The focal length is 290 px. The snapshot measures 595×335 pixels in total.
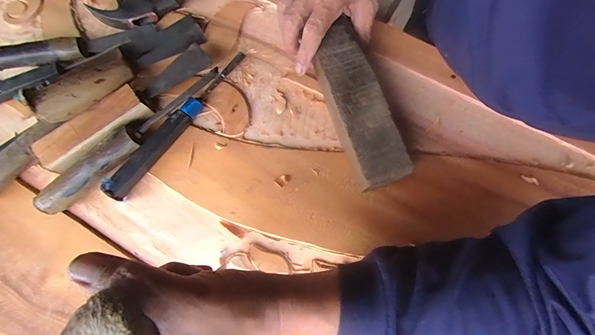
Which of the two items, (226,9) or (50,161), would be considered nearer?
(50,161)

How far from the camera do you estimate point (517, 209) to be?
0.326m

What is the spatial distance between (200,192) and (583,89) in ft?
1.211

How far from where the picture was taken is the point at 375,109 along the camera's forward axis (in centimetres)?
32.2

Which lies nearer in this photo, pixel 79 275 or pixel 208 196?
pixel 79 275

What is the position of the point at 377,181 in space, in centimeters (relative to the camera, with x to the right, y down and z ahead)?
(8.2, 1.5, 30.2)

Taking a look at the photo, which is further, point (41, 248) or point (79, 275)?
point (41, 248)

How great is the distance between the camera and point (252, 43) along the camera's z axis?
0.393m

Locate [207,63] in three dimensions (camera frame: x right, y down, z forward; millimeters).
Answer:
(-111, -128, 363)

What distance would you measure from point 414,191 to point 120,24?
0.425m

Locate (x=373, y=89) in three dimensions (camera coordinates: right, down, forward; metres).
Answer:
(0.084, -0.086, 0.326)

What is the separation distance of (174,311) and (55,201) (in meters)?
0.258

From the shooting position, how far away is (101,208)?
0.343 metres

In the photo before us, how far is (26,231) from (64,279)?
0.075m

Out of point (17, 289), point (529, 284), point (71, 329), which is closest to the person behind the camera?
point (71, 329)

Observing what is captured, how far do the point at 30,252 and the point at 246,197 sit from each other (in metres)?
0.247

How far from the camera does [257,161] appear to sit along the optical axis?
1.146 ft

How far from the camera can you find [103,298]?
14.1 centimetres

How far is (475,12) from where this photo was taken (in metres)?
0.292

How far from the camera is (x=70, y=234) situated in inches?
13.03

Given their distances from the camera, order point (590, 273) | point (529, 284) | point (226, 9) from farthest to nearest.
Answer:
point (226, 9) > point (529, 284) > point (590, 273)

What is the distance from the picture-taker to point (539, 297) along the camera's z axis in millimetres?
204

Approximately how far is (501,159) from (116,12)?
0.506 metres
